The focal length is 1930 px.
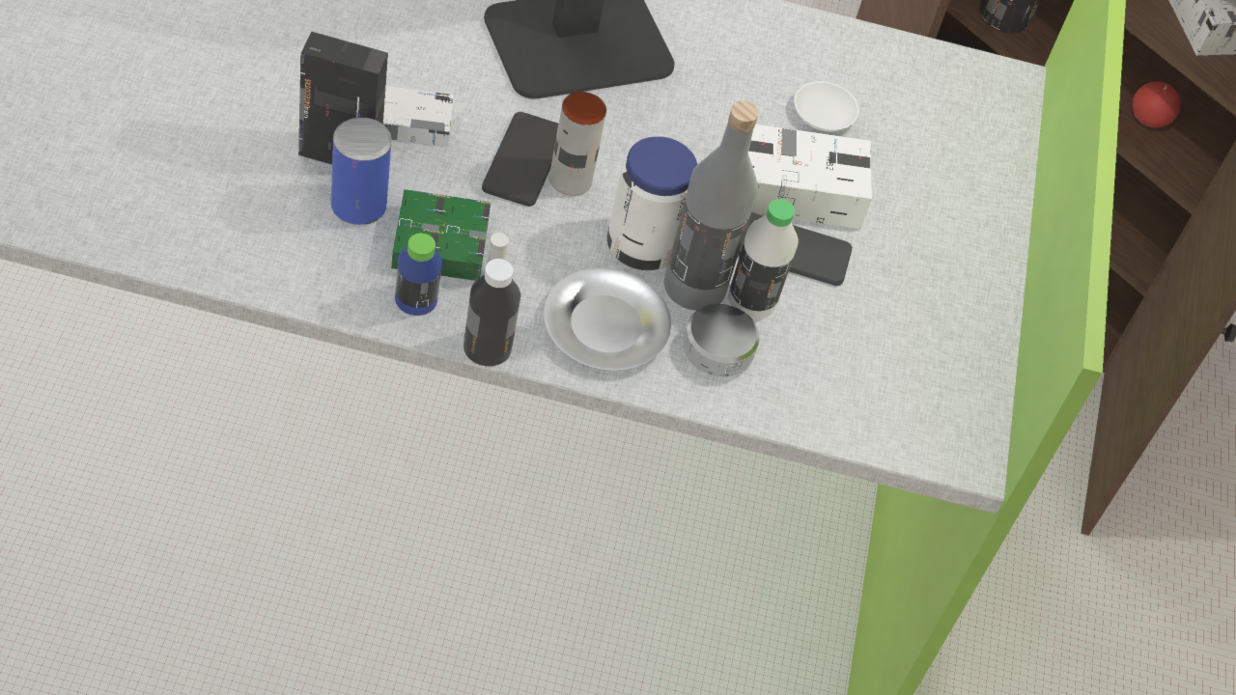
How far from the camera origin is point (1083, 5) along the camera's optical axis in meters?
2.463

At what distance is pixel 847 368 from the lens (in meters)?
2.262

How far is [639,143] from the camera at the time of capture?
222.3cm

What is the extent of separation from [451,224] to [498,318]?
195 millimetres

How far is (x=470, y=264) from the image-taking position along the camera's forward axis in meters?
2.234

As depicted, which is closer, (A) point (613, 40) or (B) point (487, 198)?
(B) point (487, 198)

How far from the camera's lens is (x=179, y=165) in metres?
2.298

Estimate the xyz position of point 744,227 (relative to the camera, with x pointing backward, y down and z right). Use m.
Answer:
(-2.186, -0.136, 0.144)

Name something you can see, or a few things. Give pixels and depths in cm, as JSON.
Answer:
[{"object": "can", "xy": [720, 340], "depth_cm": 221.5}, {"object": "jar", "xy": [650, 202], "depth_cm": 220.2}]

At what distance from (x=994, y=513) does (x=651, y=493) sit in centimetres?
100.2

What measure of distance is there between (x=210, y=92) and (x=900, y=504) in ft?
3.957

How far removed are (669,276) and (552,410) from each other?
96.4cm

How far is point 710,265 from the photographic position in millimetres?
2214

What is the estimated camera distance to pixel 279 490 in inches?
119.42

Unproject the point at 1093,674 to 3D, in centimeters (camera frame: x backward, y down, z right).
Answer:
(-304.9, 51.5, 75.0)

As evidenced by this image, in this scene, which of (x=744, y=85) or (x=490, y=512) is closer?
(x=744, y=85)

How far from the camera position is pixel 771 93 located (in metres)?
2.516

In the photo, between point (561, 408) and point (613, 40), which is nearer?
point (613, 40)
